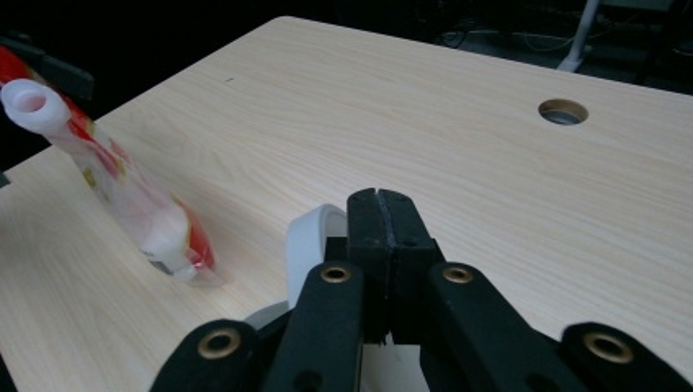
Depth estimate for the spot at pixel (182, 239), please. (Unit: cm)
26.0 cm
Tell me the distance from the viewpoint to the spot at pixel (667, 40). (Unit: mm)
852 mm
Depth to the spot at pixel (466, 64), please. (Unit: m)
0.484 m
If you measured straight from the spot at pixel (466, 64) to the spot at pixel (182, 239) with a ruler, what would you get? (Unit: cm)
42.0 cm
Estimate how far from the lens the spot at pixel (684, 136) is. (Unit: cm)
34.7 cm
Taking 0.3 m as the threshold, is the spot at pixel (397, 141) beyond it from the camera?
Yes
